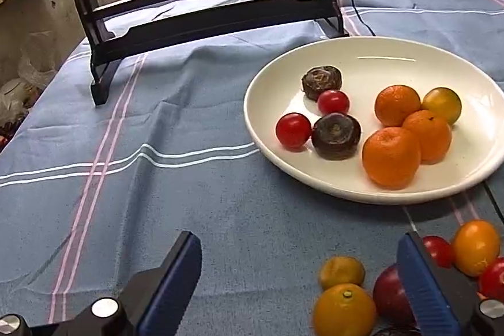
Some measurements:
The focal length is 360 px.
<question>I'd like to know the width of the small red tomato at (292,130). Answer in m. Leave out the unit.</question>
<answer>0.03</answer>
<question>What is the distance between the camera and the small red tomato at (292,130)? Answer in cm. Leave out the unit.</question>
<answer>29</answer>
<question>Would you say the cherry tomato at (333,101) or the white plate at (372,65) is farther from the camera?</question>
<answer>white plate</answer>
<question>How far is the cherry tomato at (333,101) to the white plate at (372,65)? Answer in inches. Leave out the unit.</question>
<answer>4</answer>
